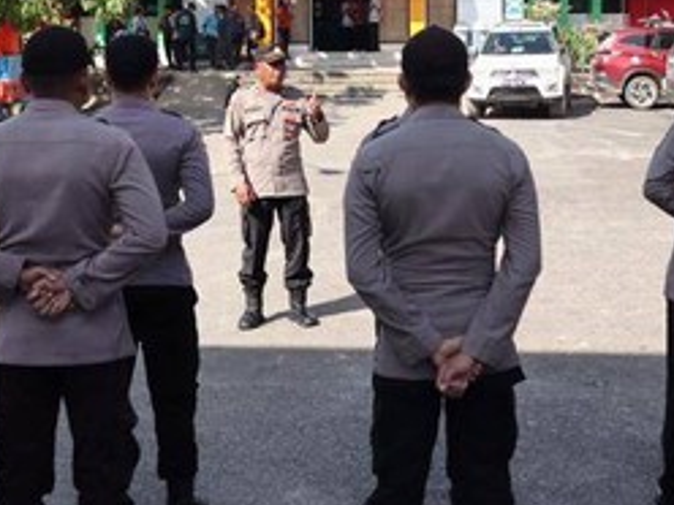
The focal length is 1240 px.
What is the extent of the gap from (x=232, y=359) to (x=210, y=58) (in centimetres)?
2310

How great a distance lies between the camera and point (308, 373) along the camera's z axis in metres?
6.74

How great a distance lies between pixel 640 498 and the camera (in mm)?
4940

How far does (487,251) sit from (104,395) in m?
1.23

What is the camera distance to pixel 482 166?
3527mm

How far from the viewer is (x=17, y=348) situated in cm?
372

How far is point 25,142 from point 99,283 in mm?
475

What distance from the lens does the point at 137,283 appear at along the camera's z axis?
4.72 metres

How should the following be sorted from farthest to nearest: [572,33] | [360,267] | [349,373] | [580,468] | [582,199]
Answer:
[572,33]
[582,199]
[349,373]
[580,468]
[360,267]

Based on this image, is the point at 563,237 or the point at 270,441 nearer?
the point at 270,441

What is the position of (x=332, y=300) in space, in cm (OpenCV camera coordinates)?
(-3, 32, 854)

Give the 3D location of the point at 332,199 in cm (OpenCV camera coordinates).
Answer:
(-4, -57, 1323)

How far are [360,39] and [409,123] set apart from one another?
2937 cm

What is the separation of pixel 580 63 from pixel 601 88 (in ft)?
16.1

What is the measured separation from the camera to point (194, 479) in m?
4.91

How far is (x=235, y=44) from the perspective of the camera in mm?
29125

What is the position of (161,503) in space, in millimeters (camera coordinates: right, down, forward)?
(-690, 984, 4987)

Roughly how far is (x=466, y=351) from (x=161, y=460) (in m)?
1.65

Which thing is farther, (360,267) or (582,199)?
(582,199)

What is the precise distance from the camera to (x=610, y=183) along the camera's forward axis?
1393 centimetres

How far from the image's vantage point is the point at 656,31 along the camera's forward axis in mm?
23836

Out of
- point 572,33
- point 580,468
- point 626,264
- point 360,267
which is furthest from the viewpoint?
point 572,33

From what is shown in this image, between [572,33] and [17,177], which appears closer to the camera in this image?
[17,177]
